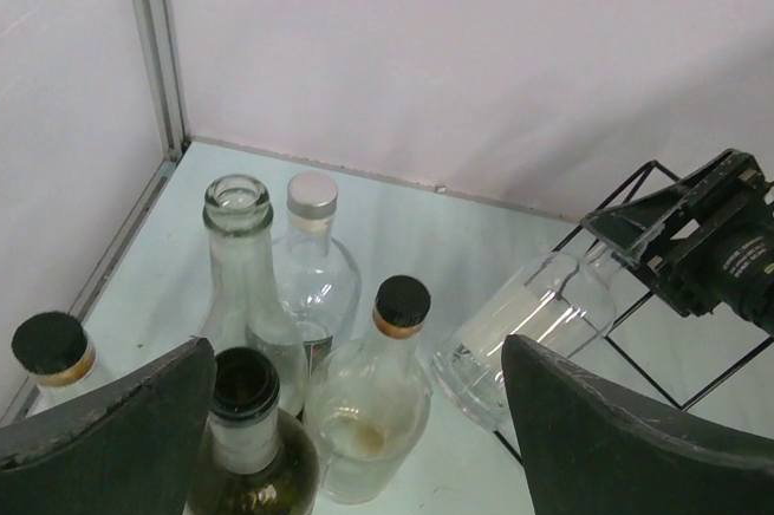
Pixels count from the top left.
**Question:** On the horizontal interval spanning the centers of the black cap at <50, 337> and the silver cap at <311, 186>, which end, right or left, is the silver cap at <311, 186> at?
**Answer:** right

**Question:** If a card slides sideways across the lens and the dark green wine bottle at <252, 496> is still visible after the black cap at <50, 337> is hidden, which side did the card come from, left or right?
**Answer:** left

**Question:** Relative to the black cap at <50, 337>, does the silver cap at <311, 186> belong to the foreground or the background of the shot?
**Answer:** the background

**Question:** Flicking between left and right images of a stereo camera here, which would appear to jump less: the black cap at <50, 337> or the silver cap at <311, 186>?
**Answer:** the silver cap

